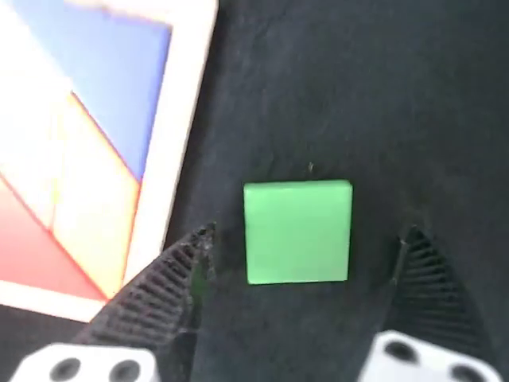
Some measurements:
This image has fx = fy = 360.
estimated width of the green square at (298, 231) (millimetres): 36
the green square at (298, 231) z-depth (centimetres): 12
